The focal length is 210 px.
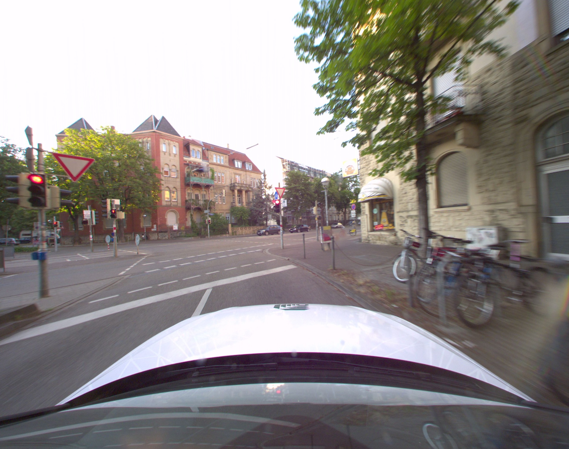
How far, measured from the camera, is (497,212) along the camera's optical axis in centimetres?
649

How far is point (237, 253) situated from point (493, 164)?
11486 mm

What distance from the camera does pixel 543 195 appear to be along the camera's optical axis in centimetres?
567

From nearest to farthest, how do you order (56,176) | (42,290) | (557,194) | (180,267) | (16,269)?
(557,194) → (42,290) → (180,267) → (16,269) → (56,176)

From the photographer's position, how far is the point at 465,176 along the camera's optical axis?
7574 mm

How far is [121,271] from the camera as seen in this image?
8227 mm

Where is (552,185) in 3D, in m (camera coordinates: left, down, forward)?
(-7.04, -1.00, 5.66)

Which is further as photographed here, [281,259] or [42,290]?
[281,259]

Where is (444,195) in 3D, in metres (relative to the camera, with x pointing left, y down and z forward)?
(-6.11, -1.08, 8.34)

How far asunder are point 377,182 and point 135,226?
36.7m

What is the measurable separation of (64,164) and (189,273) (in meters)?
4.50

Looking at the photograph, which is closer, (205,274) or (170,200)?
(205,274)

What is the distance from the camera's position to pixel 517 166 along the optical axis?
236 inches

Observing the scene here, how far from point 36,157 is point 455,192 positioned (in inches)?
508

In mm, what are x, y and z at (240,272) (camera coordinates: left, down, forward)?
(1588, 1610, 7058)

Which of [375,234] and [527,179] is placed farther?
[375,234]

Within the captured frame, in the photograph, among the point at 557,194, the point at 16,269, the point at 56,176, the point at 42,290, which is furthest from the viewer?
the point at 56,176

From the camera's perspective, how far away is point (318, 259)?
8602 millimetres

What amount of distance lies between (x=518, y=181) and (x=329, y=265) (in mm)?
5811

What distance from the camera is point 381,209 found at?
1389 cm

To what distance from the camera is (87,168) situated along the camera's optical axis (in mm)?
6124

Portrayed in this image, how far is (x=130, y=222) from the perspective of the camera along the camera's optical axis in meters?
33.8

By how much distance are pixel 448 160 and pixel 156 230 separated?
36.4m
